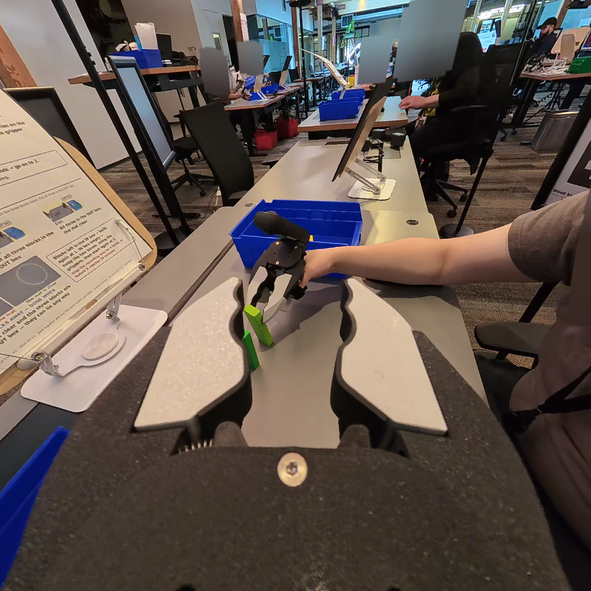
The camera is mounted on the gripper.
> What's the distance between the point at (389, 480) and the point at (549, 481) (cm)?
51.2 centimetres or so.
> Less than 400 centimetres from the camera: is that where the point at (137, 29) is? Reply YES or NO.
YES
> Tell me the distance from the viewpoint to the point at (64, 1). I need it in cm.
366.1 centimetres or so.
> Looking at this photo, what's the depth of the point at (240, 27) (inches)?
191.4 inches.
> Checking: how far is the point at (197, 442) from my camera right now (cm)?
I'd estimate 6.4 centimetres.
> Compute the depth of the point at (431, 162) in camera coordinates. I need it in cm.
The point at (431, 162) sits about 197.4 centimetres away.
